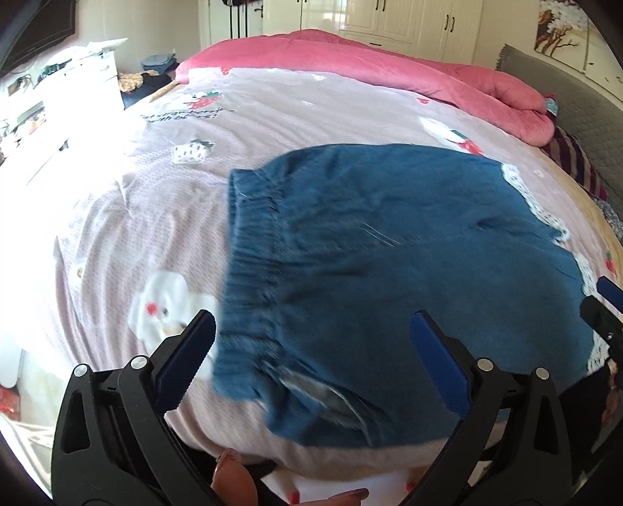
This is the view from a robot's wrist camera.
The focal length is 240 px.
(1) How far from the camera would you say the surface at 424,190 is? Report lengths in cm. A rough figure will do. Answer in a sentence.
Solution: From where the picture was taken, the surface at 424,190 is about 28 cm away.
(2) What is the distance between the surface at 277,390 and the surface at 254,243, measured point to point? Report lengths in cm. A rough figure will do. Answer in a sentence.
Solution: Measured point to point, the surface at 277,390 and the surface at 254,243 are 12 cm apart.
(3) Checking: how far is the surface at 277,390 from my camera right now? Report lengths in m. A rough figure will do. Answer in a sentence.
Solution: The estimated depth of the surface at 277,390 from the camera is 0.14 m.
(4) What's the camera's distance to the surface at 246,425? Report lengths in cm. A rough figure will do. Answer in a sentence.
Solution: The depth of the surface at 246,425 is 14 cm.
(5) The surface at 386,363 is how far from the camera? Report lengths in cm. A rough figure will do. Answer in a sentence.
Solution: Looking through the camera, the surface at 386,363 is about 15 cm away.
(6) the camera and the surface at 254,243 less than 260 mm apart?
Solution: Yes
